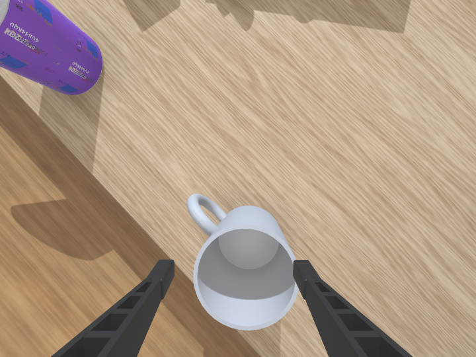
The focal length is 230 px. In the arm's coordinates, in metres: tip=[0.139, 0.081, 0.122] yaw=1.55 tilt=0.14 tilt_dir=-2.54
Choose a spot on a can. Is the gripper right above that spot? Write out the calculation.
Can: at (47, 47)
Going straight down, the gripper lands at: (243, 224)
Gap right in the picture ≈ -0.171 m
Gap up in the picture ≈ 0.167 m
Picture right, in the arm's axes = (cos(yaw), sin(yaw)) = (cos(1.55), sin(1.55)) = (0.021, 1.000)
Picture up, in the arm's axes = (-sin(yaw), cos(yaw)) = (-1.000, 0.021)
Move = gap right × picture right + gap up × picture up = -0.171 × (0.021, 1.000) + 0.167 × (-1.000, 0.021) = (-0.171, -0.167) m
Goal = tip + move = (0.139, 0.081) + (-0.171, -0.167) = (-0.032, -0.086) m
Length of the move = √((-0.171)² + (-0.167)²) = 0.239 m
Lined up (within 0.02 m)? 0.239 ≥ 0.02, so no
